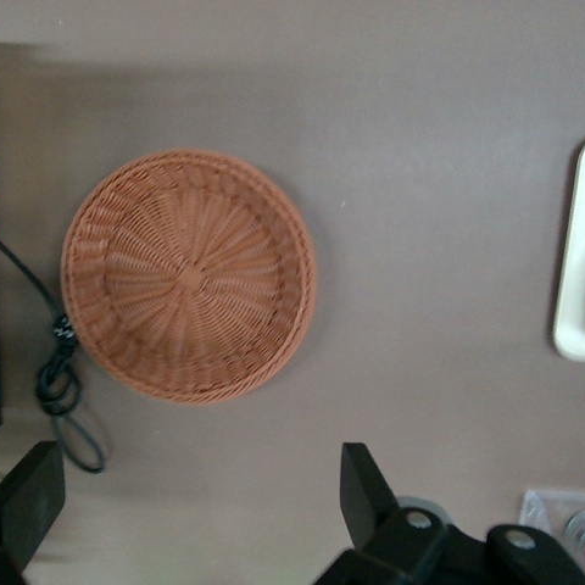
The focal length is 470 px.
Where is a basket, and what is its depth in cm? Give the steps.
Position in the image: (190, 267)
Edges: (62, 277), (315, 277)
Size in pixels = 315 - 62 = 253 px
Physical size ~ 28.9 cm
Depth = focal length * physical size / size in pixels = 470 * 28.9 / 253 = 53.7 cm
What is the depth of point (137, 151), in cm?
56.6
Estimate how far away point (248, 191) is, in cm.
52.8
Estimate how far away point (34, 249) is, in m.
0.598
